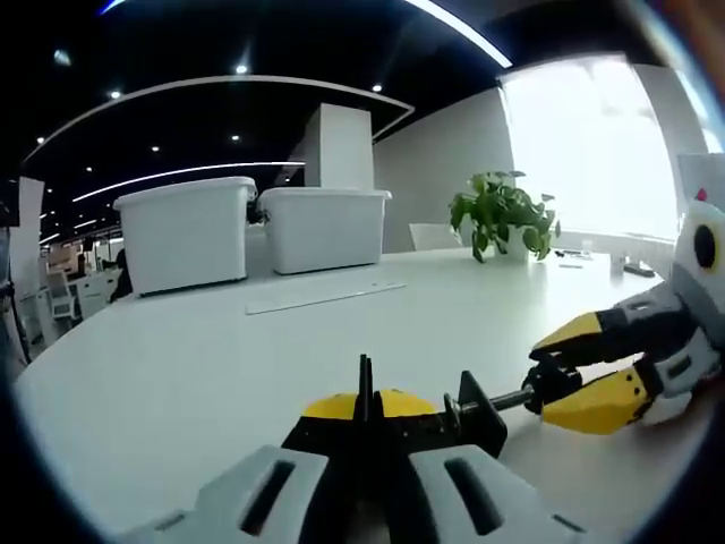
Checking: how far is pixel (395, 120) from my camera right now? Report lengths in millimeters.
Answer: I'd say 3352 mm.
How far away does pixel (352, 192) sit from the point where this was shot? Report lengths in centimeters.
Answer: About 68.2 cm from the camera.
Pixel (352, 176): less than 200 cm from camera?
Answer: No.
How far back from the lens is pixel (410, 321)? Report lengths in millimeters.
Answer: Somewhere near 279 mm.
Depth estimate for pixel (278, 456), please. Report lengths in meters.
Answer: 0.052 m, roughly.
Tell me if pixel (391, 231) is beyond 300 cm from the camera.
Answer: Yes.
